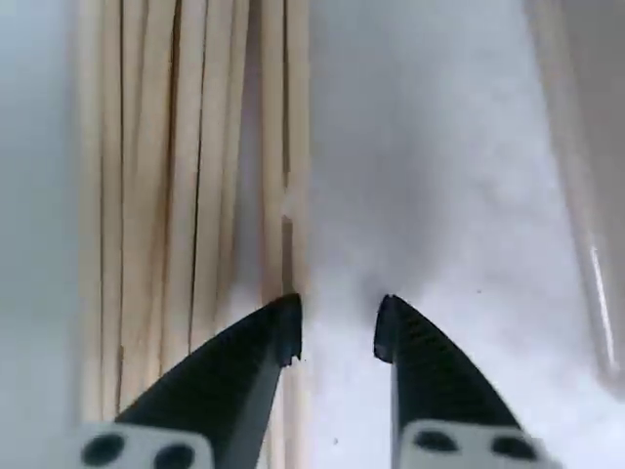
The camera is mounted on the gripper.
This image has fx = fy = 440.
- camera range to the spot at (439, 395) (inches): 3.5
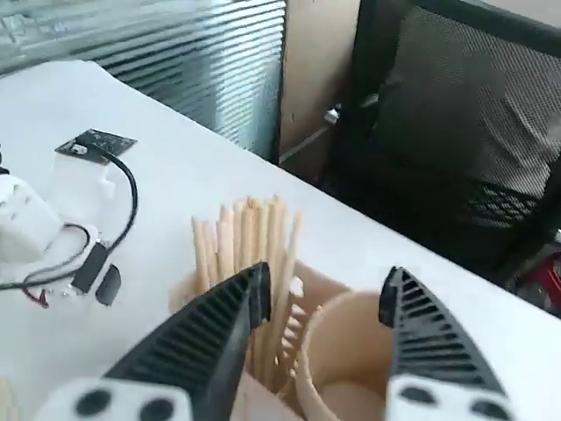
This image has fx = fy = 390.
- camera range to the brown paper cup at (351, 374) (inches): 8.9
